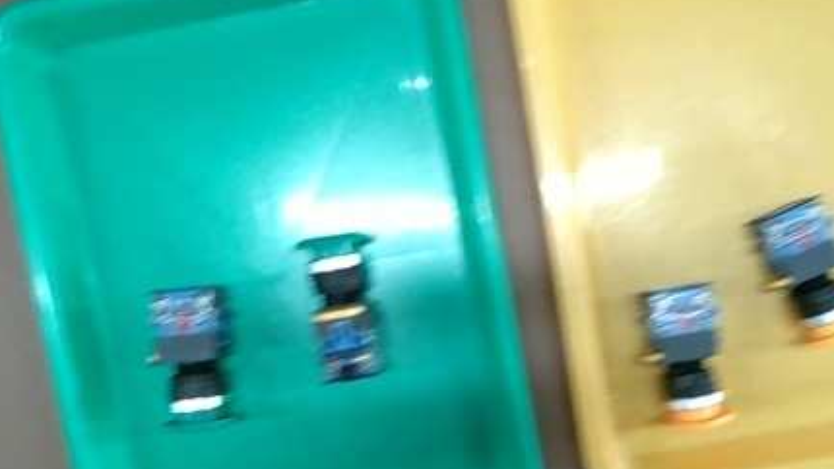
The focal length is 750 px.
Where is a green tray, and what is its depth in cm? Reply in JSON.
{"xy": [220, 113], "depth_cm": 42.1}
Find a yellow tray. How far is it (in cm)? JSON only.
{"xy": [770, 30], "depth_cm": 41.6}
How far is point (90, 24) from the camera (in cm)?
40.4
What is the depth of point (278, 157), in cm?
42.3
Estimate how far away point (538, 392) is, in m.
0.432
